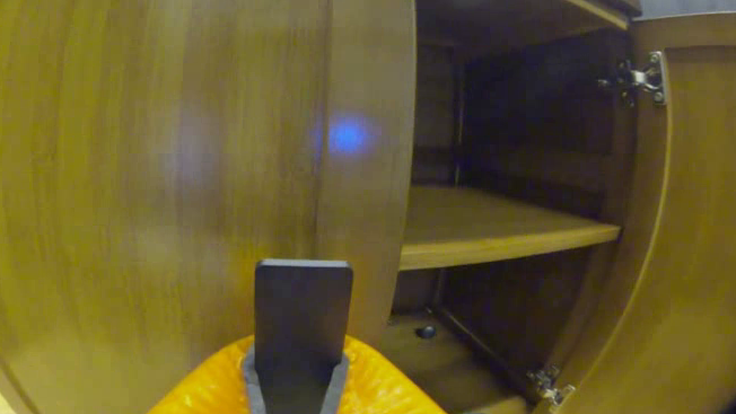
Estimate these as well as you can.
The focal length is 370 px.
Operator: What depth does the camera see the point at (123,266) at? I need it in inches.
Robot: ~5 inches.
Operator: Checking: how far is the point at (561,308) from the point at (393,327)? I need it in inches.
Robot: ~13 inches.
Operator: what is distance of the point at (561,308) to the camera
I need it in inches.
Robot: ~15 inches.
